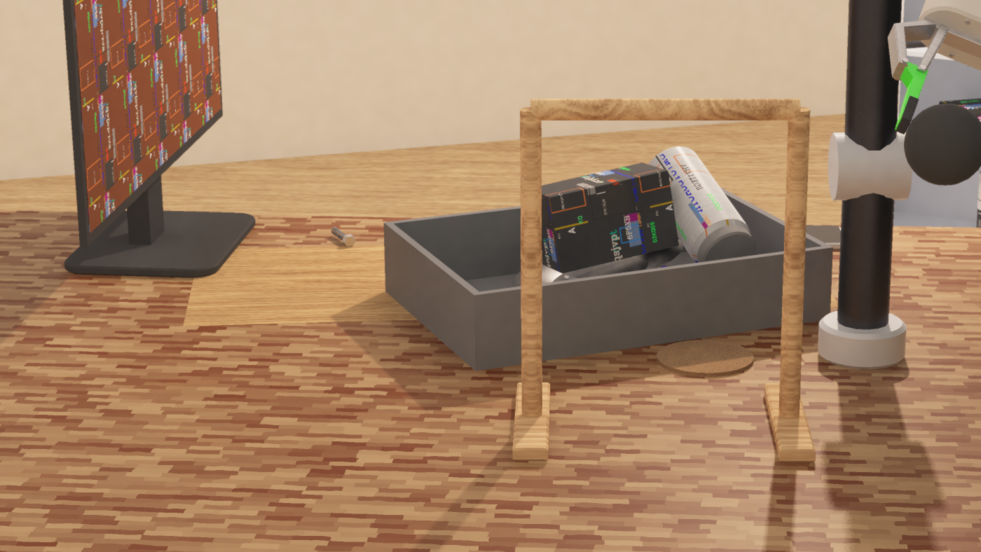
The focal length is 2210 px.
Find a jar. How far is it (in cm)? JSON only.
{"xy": [703, 209], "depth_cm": 220.4}
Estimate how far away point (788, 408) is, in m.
1.913
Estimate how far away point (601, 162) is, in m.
5.529
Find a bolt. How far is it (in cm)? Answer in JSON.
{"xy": [344, 237], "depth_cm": 245.1}
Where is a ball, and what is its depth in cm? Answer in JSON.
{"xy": [944, 144], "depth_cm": 166.6}
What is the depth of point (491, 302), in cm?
205.7
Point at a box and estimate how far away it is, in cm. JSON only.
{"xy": [607, 217], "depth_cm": 220.2}
